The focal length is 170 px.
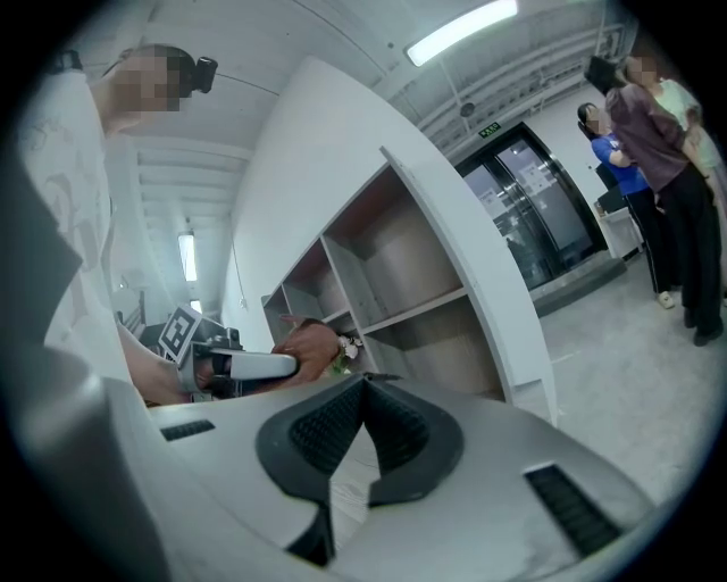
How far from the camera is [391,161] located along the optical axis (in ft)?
0.961

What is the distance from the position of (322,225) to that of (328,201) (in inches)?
3.91

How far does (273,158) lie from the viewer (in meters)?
0.939

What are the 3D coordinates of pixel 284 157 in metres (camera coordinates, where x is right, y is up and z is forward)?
(-0.482, 0.782, 0.834)

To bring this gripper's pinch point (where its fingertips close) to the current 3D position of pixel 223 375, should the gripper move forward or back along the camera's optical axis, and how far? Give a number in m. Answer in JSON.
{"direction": "forward", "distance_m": 0.041}

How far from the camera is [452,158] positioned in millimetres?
2197

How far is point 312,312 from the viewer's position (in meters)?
0.678

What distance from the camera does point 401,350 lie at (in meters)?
0.470

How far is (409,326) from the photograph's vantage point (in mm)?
463

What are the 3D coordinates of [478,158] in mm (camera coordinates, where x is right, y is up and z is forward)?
(1970, 2204, 2202)

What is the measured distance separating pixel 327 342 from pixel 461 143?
3250 millimetres

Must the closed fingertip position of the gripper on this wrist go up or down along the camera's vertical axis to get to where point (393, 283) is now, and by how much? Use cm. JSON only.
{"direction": "up", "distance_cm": 6.1}

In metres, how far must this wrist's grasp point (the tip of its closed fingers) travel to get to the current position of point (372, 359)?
0.306

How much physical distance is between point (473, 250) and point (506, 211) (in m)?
2.926

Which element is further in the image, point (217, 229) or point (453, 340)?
point (217, 229)

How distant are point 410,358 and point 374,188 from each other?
46.0 centimetres

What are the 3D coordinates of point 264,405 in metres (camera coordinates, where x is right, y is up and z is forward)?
(-0.046, -0.054, 0.062)

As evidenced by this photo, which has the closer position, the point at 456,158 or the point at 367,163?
the point at 367,163

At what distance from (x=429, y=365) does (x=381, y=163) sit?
2.006 ft

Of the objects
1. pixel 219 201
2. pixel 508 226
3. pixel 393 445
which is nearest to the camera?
pixel 393 445

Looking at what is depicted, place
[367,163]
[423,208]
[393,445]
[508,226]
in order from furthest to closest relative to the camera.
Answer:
1. [508,226]
2. [367,163]
3. [423,208]
4. [393,445]

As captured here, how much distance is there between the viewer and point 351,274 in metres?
0.461

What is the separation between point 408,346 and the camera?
1.538ft

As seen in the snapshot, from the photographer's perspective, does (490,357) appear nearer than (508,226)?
Yes

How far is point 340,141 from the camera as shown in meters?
0.547

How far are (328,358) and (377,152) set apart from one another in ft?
1.891

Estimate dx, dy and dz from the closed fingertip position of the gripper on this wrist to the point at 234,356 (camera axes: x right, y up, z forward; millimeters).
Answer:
(-135, -24, 47)
